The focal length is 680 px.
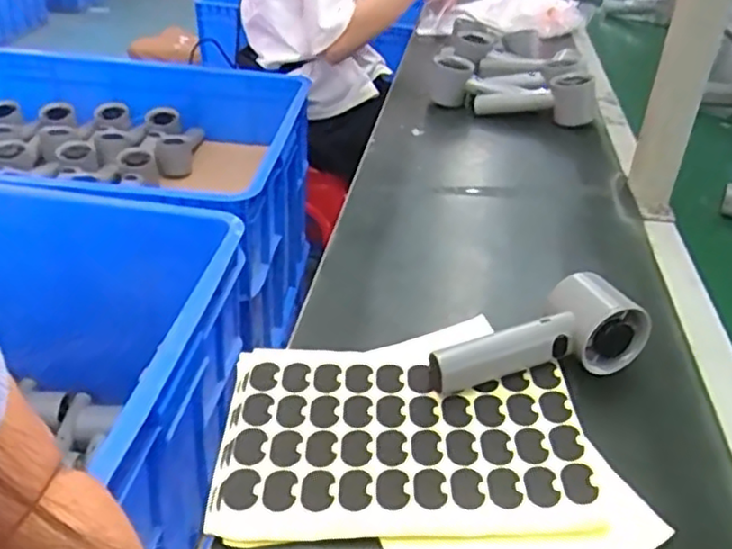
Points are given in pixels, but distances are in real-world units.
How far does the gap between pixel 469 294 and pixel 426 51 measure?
31.36 inches

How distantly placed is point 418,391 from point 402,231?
0.808 feet

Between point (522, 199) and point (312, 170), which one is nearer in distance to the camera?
point (522, 199)

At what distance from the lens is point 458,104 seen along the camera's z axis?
1.014 metres

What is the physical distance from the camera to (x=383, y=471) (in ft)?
1.358

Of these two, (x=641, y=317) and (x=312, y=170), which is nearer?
(x=641, y=317)

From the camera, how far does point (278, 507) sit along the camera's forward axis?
39.7cm

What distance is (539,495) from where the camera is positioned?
39.6cm

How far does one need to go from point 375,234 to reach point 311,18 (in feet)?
2.084

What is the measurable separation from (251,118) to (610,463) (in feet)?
3.298

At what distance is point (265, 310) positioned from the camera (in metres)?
1.043

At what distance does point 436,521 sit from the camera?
0.385 meters

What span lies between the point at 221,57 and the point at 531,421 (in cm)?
121.7

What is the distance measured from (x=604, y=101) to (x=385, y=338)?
67.5 centimetres

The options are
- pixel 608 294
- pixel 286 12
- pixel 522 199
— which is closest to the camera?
pixel 608 294

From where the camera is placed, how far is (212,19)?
166.2 cm

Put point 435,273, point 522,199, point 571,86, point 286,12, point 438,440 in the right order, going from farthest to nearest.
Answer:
point 286,12 → point 571,86 → point 522,199 → point 435,273 → point 438,440

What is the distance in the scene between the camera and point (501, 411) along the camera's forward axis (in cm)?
45.5

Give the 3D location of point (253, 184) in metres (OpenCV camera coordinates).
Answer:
(-0.140, -0.113, 0.865)

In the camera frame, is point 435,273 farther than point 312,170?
No

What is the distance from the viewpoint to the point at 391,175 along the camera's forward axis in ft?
2.639

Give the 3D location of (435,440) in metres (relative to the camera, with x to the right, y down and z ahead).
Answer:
(0.045, 0.107, 0.437)

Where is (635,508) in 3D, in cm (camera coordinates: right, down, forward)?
(15.5, 13.4, 38.5)
